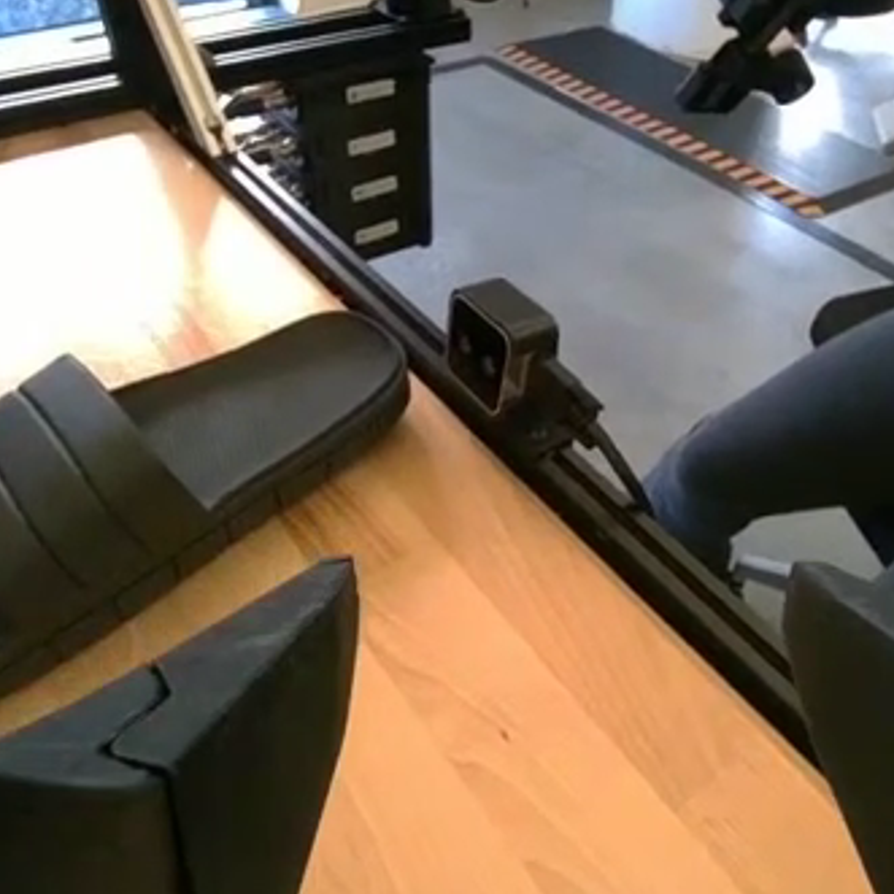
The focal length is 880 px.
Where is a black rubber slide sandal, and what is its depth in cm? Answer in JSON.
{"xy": [93, 490], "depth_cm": 28.7}
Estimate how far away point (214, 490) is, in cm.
32.9
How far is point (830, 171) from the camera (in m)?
2.45
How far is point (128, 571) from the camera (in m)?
0.30
